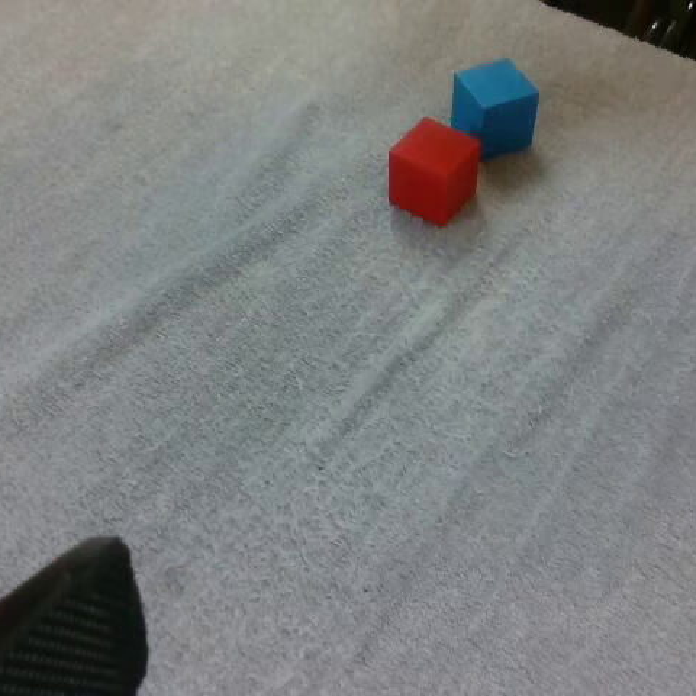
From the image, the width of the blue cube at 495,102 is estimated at 5.8 centimeters.
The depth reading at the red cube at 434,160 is 50.1 centimeters.
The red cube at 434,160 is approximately 5.6 centimeters in width.
